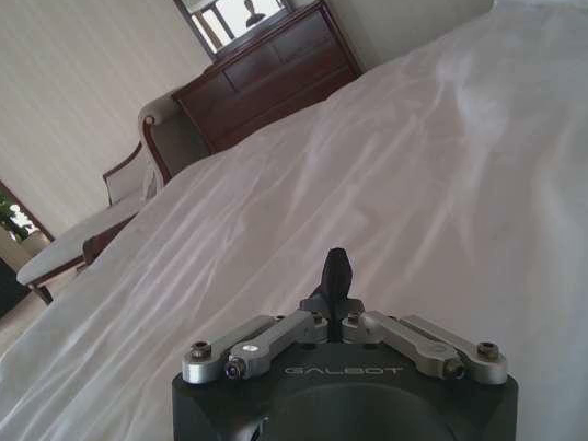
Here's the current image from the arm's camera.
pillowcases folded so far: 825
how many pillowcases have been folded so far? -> 825 pillowcases
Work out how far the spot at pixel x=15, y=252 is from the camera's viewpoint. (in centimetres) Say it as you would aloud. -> four hundred sixty-seven centimetres
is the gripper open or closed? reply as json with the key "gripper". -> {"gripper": "closed"}
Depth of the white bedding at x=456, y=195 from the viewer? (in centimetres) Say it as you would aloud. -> forty-one centimetres
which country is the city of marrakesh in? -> marrakesh is in morocco.
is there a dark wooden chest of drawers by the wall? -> yes, there's a dark wooden chest of drawers against the wall.
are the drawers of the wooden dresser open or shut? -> the dresser drawers look shut.
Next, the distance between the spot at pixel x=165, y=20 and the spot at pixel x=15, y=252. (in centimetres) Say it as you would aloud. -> three hundred seventeen centimetres
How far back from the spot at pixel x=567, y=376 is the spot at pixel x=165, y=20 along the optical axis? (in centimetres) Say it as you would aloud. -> two hundred eighty-two centimetres
